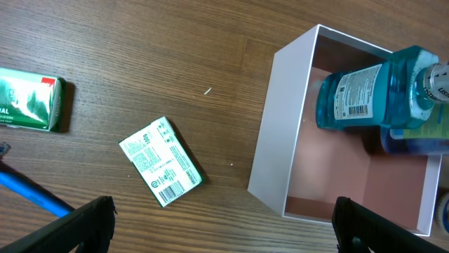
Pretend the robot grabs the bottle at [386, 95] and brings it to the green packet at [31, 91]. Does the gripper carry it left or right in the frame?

left

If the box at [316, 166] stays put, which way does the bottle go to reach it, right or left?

left

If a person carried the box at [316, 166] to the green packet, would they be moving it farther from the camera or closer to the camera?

closer

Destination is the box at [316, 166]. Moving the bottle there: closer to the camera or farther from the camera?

farther

